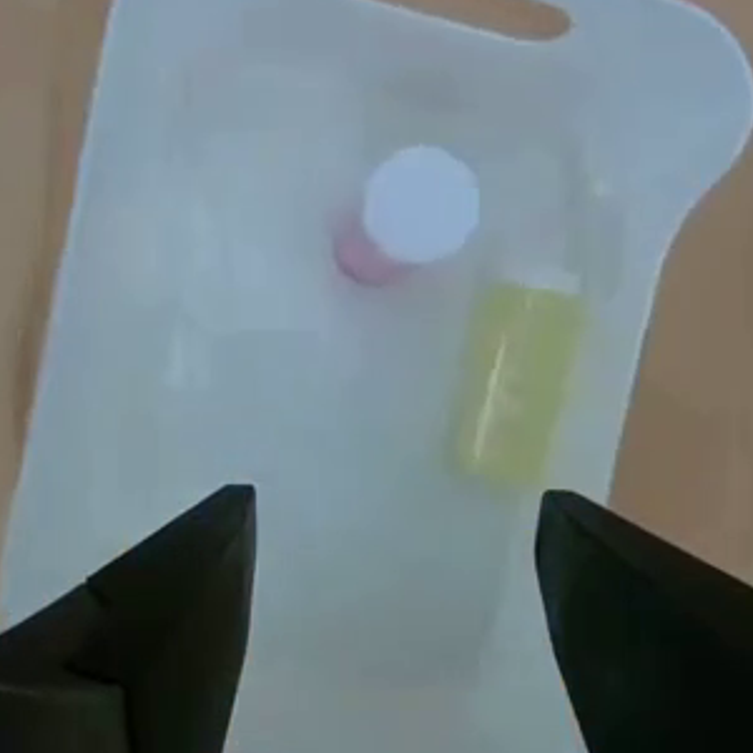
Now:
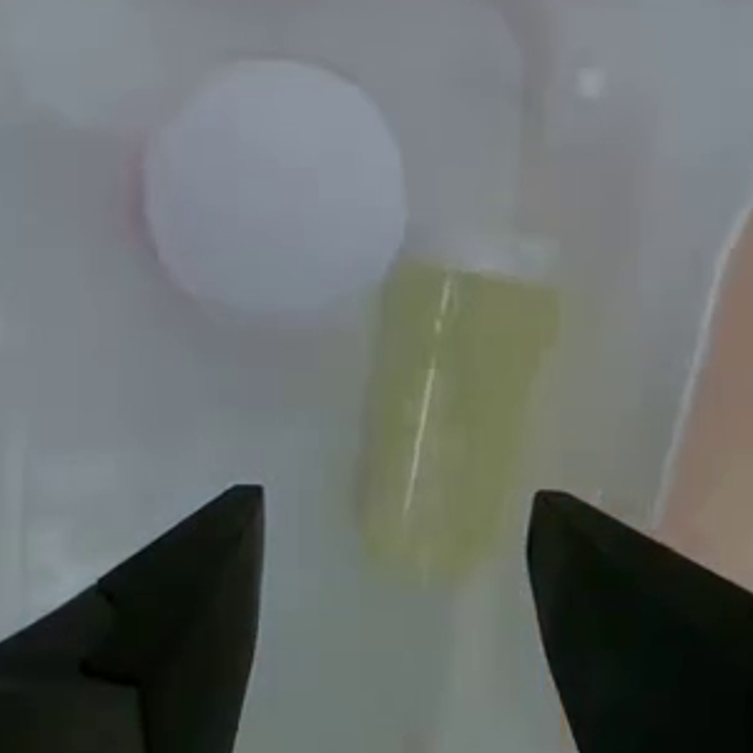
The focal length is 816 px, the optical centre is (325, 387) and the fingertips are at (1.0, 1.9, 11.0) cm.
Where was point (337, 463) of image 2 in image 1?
[434, 407]
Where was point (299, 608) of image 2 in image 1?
[401, 506]
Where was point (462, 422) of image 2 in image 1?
[522, 392]
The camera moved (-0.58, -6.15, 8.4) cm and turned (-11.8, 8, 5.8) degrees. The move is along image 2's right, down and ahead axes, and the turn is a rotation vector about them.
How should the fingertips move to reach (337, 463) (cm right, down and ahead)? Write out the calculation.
Match in image 1: (434, 407)
Lens distortion: small
Without the rotation = (434, 407) rotated by (11.8, -8, -5.8) degrees = (313, 232)
Shift in y = 232 − 463 = -231 px
Pixels from centre = 232 − 387 = -155 px
Depth = (focal length × move down − pixels from centre × move ahead) ÷ shift = (816 × (-6.15) − (-155) × 8.4) ÷ (-231) = (-5018.4 − (-1302)) ÷ (-231) = -3716.4 ÷ (-231) = 16.1 cm
Right of the camera = (x − centre x) × depth ÷ focal length = (337 − 325) × 16.1 ÷ 816 = 0.2 cm
Down from the camera = (y − centre y) × depth ÷ focal length = (463 − 387) × 16.1 ÷ 816 = 1.5 cm
Offset = (right, down, depth) − fingertips = (0.2, 1.5, 16.1) − (1.0, 1.9, 11.0) = (-0.8, -0.4, 5.1) cm
Would closing now pinch that exact spot? no
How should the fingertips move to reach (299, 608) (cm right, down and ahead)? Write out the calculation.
Match in image 1: (401, 506)
Lens distortion: small
Without the rotation = (401, 506) rotated by (11.8, -8, -5.8) degrees = (289, 335)
Shift in y = 335 − 608 = -273 px
Pixels from centre = 335 − 387 = -52 px
Depth = (focal length × move down − pixels from centre × move ahead) ÷ shift = (816 × (-6.15) − (-52) × 8.4) ÷ (-273) = (-5018.4 − (-436.8)) ÷ (-273) = -4581.6 ÷ (-273) = 16.8 cm
Right of the camera = (x − centre x) × depth ÷ focal length = (299 − 325) × 16.8 ÷ 816 = -0.5 cm
Down from the camera = (y − centre y) × depth ÷ focal length = (608 − 387) × 16.8 ÷ 816 = 4.5 cm
Offset = (right, down, depth) − fingertips = (-0.5, 4.5, 16.8) − (1.0, 1.9, 11.0) = (-1.5, 2.6, 5.8) cm
Would closing now pinch that exact spot? no
